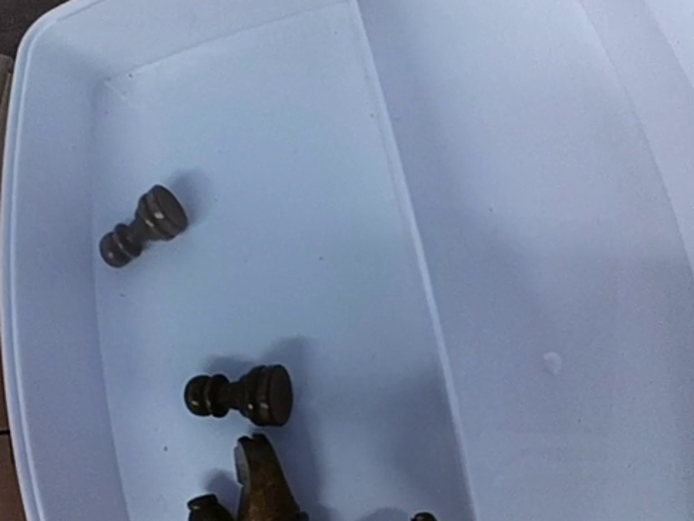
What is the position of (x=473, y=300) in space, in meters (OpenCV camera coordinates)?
(0.033, 0.010, 0.124)

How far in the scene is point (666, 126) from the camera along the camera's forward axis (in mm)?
114

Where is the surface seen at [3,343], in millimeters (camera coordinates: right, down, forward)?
(-86, 20, 100)

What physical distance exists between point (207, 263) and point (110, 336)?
0.130ft

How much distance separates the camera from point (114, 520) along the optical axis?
0.383 ft

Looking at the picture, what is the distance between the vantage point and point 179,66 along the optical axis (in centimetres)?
15.5

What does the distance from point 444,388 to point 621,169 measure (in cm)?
8.2

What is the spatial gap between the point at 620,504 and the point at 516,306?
6.3 centimetres

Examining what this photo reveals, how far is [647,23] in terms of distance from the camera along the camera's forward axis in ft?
0.351

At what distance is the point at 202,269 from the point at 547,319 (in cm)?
9.7

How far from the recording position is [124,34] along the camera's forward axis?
0.462 feet

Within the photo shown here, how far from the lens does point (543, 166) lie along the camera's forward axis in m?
0.129

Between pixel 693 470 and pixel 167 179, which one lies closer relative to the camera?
pixel 693 470

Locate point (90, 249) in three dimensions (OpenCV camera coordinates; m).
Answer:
(-0.084, -0.004, 0.143)

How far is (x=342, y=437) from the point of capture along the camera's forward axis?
120mm

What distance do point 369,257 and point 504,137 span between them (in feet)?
0.173

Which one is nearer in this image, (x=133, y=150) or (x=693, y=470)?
(x=693, y=470)

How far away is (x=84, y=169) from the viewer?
5.83 inches

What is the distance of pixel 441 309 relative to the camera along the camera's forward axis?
124 millimetres

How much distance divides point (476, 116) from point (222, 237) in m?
0.082
